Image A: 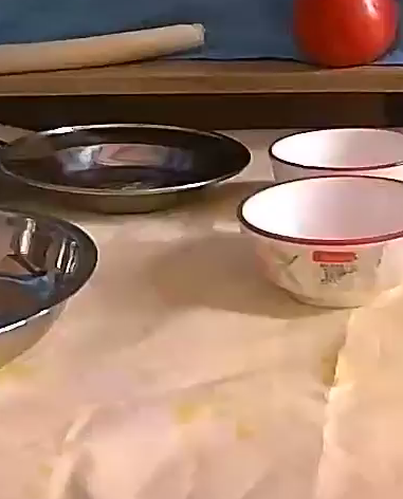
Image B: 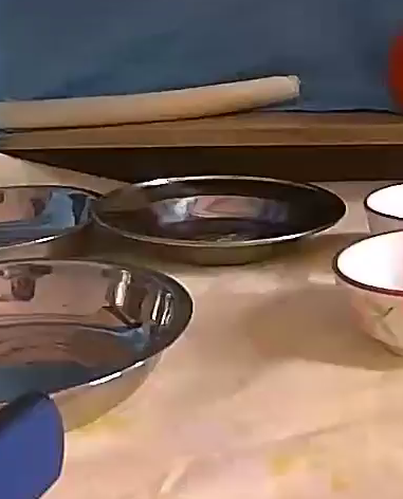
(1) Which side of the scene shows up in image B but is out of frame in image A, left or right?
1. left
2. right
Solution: 1. left
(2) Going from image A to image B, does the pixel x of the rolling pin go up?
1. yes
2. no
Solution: 1. yes
